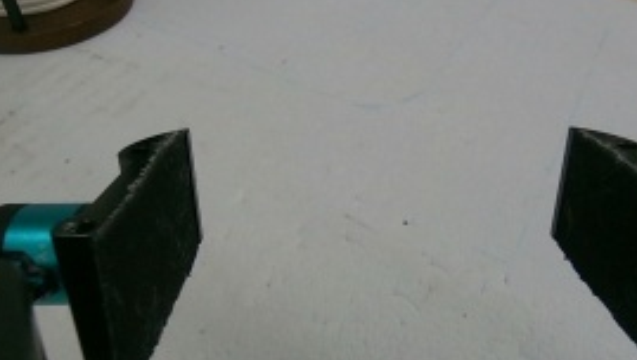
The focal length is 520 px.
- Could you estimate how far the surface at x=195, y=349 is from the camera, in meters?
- The depth is 0.170 m.
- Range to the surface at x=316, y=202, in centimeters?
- About 21.4 cm from the camera.
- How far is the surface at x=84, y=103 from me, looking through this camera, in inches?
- About 10.1 in from the camera.
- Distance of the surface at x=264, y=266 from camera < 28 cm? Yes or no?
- Yes
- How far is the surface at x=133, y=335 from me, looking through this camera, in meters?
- Approximately 0.079 m.
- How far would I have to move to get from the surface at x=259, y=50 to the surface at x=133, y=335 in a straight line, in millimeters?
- The distance is about 232 mm.
